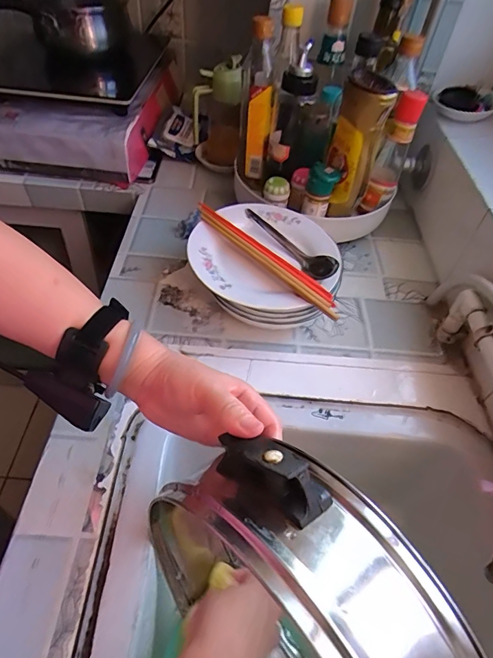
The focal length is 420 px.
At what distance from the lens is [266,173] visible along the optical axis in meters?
0.696

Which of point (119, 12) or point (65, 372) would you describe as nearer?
point (65, 372)

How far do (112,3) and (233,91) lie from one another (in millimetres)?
345

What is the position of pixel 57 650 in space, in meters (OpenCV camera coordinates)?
(-0.151, 0.257, 0.336)

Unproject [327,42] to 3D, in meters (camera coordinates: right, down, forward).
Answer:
(0.124, -0.435, 0.640)

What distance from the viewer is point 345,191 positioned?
23.47 inches

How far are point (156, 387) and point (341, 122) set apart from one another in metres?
0.431

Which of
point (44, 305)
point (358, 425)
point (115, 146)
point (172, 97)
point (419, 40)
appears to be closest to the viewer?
point (44, 305)

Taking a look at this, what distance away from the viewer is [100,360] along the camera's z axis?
0.342 m

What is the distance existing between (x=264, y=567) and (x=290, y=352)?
334mm

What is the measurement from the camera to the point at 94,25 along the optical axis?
77.0 centimetres

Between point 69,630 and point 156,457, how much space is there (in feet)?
0.512

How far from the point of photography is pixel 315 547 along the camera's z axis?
0.789 ft

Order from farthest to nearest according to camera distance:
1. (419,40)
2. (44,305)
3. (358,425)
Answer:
1. (419,40)
2. (358,425)
3. (44,305)

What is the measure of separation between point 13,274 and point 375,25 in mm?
604

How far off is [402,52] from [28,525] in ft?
2.394

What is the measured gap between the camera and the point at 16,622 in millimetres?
345

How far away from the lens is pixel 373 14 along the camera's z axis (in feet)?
1.952

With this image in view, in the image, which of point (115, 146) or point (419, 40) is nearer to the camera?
point (419, 40)

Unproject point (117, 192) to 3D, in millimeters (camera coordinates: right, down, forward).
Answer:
(-232, -245, 754)

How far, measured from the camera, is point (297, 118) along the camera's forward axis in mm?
669

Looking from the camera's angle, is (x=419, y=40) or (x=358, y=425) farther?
(x=419, y=40)

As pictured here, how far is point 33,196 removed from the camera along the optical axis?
0.762 meters
